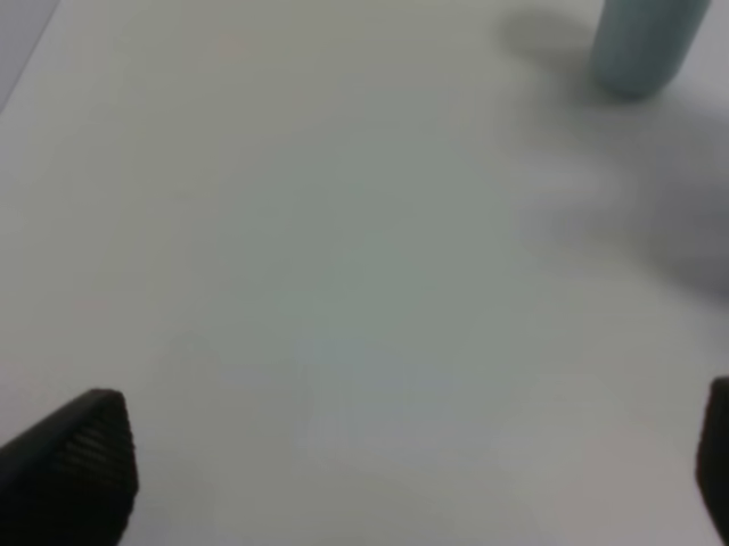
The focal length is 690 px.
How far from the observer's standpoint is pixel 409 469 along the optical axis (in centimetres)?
31.1

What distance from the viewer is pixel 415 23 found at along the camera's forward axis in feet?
1.614

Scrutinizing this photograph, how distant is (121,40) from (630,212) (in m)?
0.356

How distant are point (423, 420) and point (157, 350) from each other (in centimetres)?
13.6

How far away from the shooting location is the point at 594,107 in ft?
1.446

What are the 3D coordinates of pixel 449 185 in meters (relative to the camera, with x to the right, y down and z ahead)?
(0.050, -0.049, 0.405)

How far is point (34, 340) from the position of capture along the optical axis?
1.150 feet

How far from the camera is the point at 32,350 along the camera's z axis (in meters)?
0.347

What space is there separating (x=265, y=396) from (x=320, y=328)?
0.045m

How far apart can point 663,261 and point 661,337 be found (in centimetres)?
4.8

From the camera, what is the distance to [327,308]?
1.181 feet

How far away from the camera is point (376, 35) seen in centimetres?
48.6

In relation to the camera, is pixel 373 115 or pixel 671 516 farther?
pixel 373 115

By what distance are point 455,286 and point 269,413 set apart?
11.7cm

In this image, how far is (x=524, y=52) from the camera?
0.473m

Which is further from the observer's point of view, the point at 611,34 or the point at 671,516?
the point at 611,34

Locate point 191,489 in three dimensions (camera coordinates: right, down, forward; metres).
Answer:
(-0.075, 0.097, 0.308)

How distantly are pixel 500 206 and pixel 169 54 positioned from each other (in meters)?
0.252

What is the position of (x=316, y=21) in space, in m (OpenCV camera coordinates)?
(-0.034, -0.177, 0.497)

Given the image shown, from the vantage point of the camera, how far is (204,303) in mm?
363
